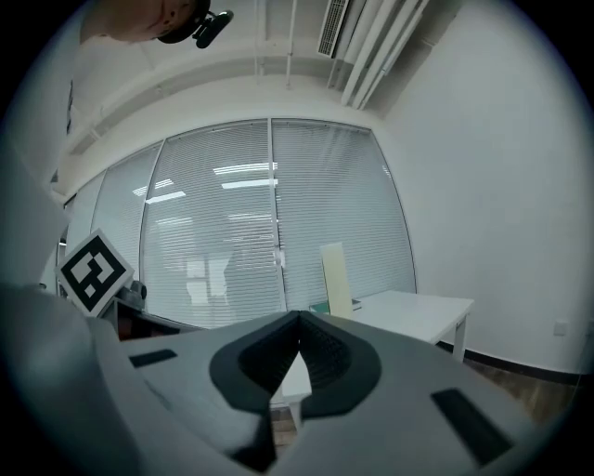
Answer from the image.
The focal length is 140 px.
Depth-wise, of the point at <267, 162> and the point at <211, 264>, the nearer is the point at <211, 264>.
Depth-wise, of the point at <190, 161> and the point at <323, 117>, the nearer is the point at <190, 161>.
The point at <244, 227> is at a depth of 34.9 in.
Along the camera's viewing axis, the point at <315, 300> is 33.3 in out.
In camera coordinates, the point at <268, 240> has a depth of 35.0 in.
The actual distance between the point at <323, 117> and the point at <267, 162> is close to 31.9 in.
